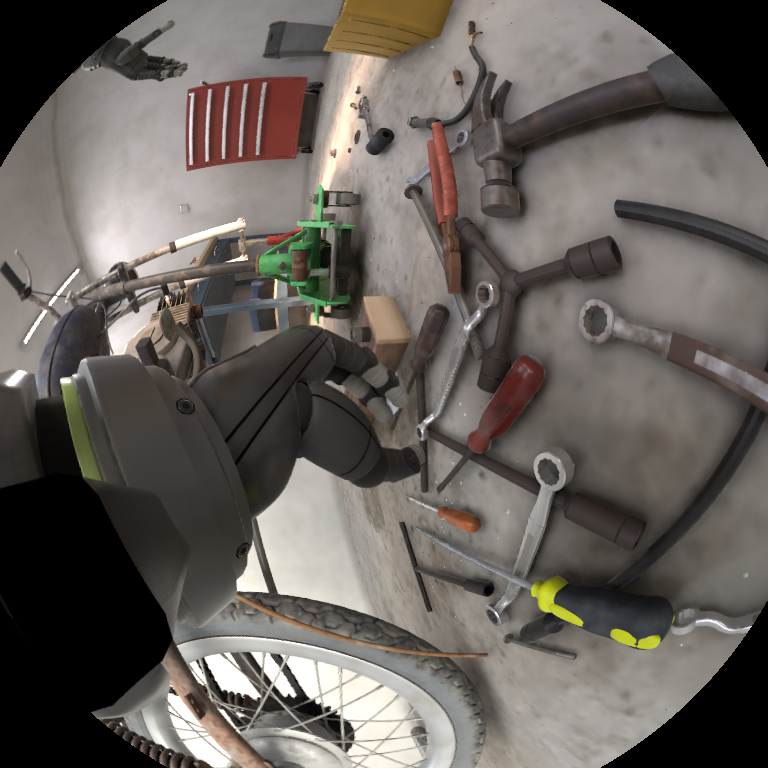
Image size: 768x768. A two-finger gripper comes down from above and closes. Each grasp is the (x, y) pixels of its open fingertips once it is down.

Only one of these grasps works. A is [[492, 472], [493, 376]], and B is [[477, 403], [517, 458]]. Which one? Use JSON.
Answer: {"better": "B", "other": "blocked"}

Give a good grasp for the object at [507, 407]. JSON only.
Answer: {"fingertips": [[485, 404], [523, 447]]}

